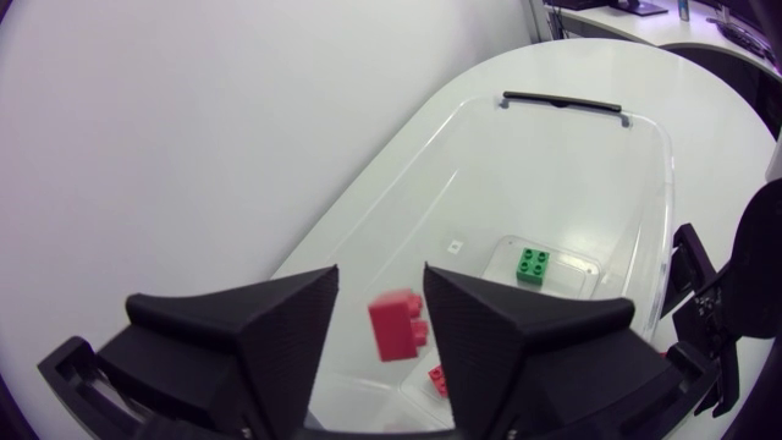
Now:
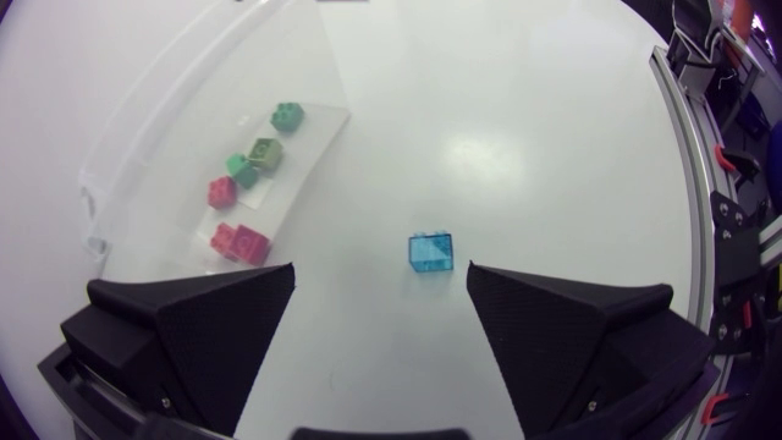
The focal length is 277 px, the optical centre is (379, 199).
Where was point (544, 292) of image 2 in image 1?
on the gripper
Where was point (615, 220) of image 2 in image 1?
out of view
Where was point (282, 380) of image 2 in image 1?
out of view
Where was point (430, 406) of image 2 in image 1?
out of view
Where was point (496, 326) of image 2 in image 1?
on the gripper
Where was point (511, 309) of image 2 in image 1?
on the gripper
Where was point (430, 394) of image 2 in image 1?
out of view
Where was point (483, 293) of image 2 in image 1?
on the gripper
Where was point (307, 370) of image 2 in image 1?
out of view
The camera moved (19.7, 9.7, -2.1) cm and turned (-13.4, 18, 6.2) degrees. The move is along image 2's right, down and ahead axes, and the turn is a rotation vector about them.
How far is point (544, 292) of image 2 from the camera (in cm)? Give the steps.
Same point in image 1: it moves with the camera, so can't triangulate
Depth ≈ 5.7 cm
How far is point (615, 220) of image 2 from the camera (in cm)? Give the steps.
Same point in image 1: out of view, so can't triangulate
Depth ≈ 18.5 cm
